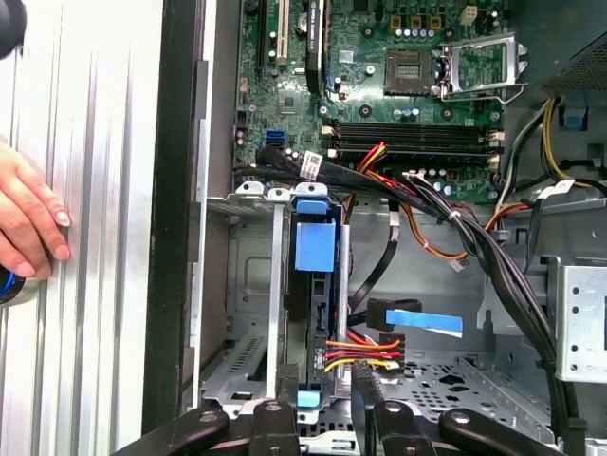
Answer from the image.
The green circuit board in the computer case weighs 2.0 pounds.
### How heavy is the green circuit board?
2.0 pounds

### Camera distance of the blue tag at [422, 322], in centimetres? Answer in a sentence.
The estimated depth of the blue tag at [422, 322] from the camera is 16.2 cm.

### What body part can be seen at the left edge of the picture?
hand

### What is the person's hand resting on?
a ridged silver metal surface

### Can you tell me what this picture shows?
It shows the inside of an open desktop computer case with a green circuit board and bundles of cables, while a person's hand rests on a ridged metal surface to the left.

